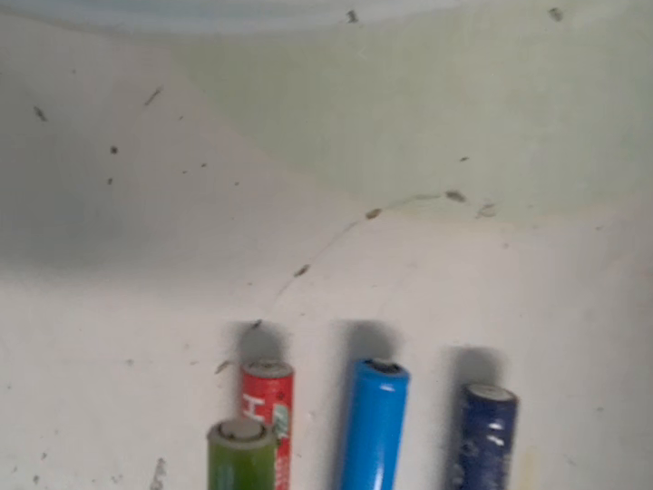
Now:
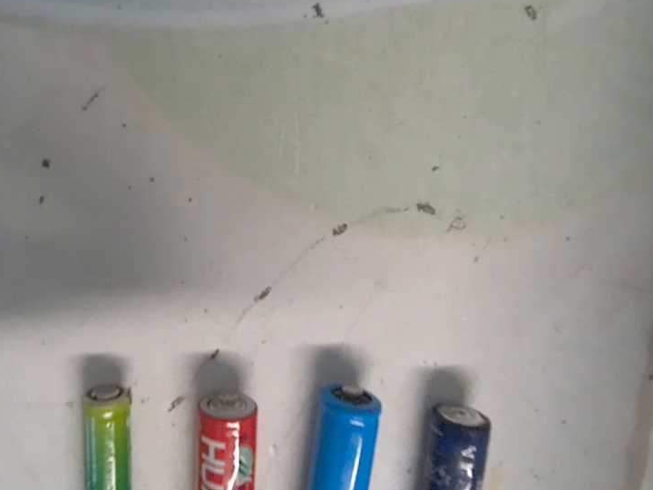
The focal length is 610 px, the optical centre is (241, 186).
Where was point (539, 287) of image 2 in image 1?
[570, 275]
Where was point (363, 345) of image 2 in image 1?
[395, 322]
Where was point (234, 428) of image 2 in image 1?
[272, 387]
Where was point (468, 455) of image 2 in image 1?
[496, 428]
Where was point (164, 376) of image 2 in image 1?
[212, 341]
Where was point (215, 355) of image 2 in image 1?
[257, 324]
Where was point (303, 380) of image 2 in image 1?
[339, 352]
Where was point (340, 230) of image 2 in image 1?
[373, 214]
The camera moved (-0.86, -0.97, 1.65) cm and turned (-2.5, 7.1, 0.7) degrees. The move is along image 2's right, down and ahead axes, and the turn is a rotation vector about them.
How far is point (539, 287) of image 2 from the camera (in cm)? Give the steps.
Same point in image 1: (570, 275)
Lens distortion: small, but non-square pixels can throw off triangulation
Estimated depth ≈ 14.9 cm
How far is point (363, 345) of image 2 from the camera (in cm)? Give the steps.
Same point in image 1: (395, 322)
Lens distortion: small, but non-square pixels can throw off triangulation
Estimated depth ≈ 14.5 cm
